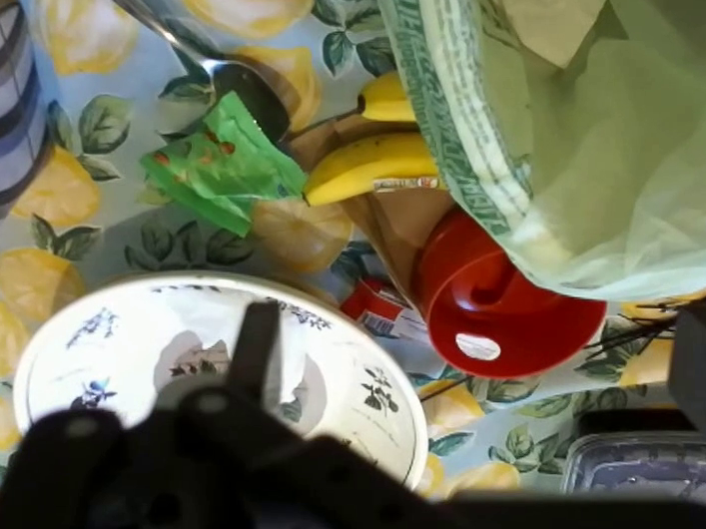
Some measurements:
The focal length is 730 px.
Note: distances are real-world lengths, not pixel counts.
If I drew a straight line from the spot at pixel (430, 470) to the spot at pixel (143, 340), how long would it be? Best guess: 293 millimetres.
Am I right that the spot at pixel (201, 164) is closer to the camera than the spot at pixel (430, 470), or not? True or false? True
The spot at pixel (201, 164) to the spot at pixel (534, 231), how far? Roughly 264 millimetres.
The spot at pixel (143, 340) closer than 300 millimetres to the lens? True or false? False
